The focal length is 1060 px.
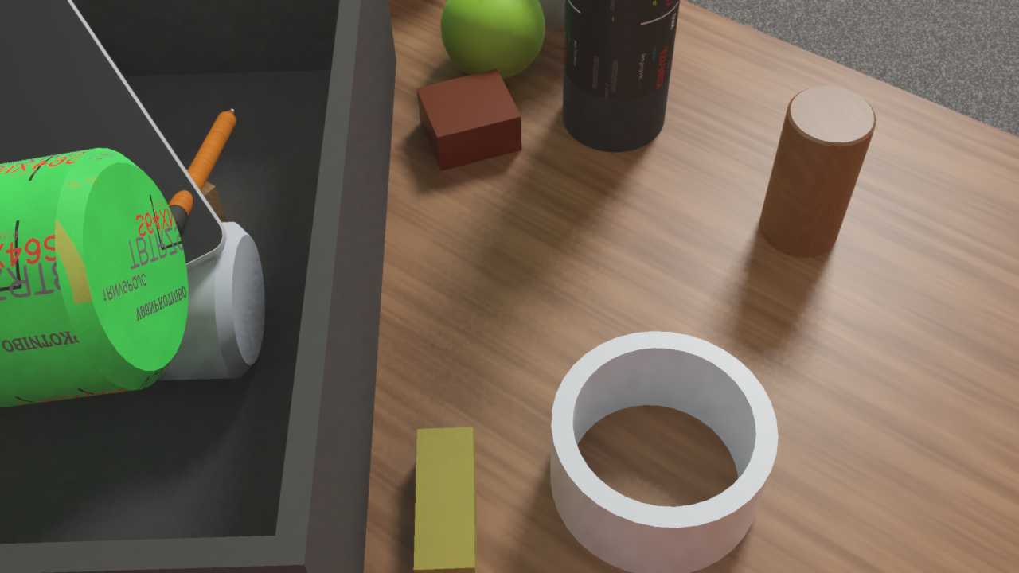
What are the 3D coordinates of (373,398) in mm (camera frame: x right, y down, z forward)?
(-65, 53, 505)

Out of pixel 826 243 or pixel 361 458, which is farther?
pixel 826 243

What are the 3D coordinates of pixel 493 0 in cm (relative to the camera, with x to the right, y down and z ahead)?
(-0.9, -16.3, 60.4)

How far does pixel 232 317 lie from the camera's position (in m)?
0.468

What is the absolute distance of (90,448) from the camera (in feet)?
1.615

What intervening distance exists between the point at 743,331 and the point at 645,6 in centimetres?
16.9

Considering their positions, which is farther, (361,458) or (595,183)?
(595,183)

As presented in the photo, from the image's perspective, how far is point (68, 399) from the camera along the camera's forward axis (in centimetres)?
50.9

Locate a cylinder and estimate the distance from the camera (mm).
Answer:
(815, 169), 505 mm

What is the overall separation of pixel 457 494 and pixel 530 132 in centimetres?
24.6

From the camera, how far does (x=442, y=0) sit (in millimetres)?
695

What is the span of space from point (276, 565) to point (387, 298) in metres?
0.229

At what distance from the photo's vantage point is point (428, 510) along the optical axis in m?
0.448

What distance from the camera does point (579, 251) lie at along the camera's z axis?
56.2 cm

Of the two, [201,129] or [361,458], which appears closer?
[361,458]

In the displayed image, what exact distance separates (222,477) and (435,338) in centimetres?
12.1

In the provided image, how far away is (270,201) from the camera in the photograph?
1.918 feet

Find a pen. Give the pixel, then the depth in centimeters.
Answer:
(203, 165), 48.8 centimeters

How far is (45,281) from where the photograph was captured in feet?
1.106
